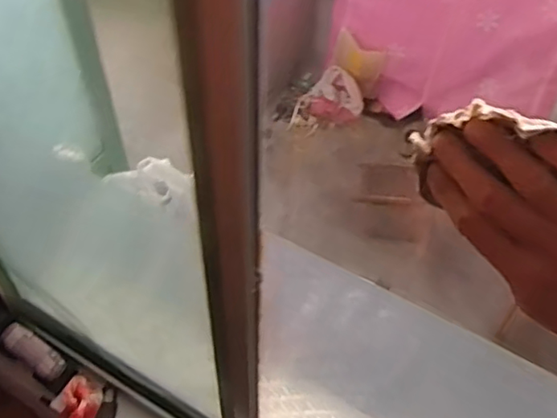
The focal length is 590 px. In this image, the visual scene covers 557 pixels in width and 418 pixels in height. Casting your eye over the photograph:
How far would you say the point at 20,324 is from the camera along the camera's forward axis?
1.187 m

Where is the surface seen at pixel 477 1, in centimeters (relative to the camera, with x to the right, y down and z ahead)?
(71.7, -75.2, 217.9)

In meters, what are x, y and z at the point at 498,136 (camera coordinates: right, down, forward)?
(0.135, -0.044, 0.369)

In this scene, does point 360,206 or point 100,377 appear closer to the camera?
point 100,377

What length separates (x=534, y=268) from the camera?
0.367 metres

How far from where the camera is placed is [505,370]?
1648 millimetres

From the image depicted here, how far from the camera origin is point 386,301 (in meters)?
1.720

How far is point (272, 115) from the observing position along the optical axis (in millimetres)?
2648

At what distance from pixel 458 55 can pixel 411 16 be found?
23.9cm

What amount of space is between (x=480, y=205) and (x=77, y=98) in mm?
1452

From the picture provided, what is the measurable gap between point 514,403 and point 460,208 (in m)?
1.443

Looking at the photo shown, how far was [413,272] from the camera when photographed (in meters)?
2.163

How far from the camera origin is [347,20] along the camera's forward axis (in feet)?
8.113

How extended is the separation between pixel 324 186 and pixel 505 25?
2.922ft

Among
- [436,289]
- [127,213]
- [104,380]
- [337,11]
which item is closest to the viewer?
[104,380]

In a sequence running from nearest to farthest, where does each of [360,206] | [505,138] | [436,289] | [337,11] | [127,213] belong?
1. [505,138]
2. [127,213]
3. [436,289]
4. [360,206]
5. [337,11]

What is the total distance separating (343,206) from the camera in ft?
7.751

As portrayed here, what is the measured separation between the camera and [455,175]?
0.391 meters

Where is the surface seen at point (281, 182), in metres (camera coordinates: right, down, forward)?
(0.013, -0.111, 2.443)

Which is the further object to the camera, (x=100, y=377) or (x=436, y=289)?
(x=436, y=289)

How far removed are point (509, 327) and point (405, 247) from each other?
1.440ft

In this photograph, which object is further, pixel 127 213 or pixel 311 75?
pixel 311 75

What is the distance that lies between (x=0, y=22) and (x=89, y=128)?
444 mm
